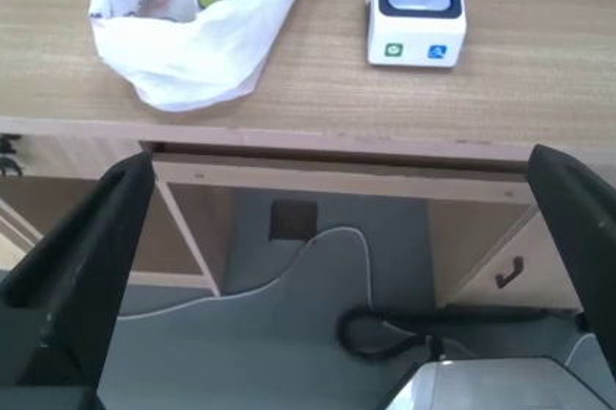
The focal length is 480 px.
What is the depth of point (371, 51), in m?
0.510
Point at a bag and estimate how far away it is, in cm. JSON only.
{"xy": [187, 51], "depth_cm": 43.1}
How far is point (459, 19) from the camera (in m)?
0.483
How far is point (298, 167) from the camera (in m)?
0.571
